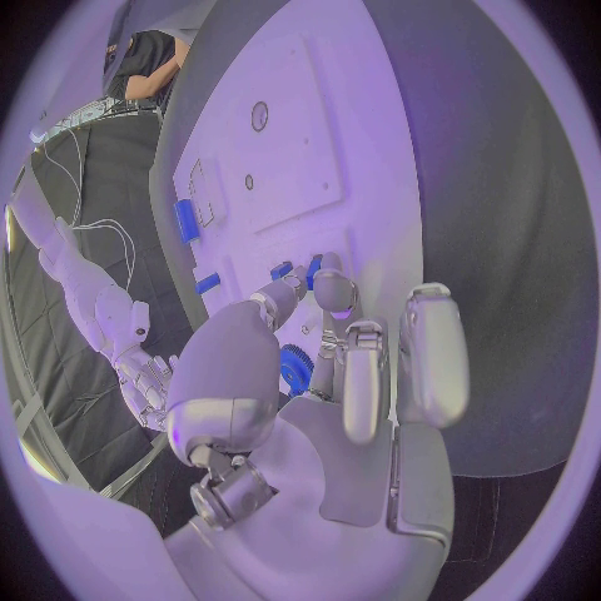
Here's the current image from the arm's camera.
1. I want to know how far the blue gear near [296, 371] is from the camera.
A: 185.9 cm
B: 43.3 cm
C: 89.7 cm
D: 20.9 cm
D
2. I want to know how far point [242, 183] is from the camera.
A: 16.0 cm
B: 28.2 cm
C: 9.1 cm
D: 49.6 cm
A
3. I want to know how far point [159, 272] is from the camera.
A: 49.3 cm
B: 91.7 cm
B
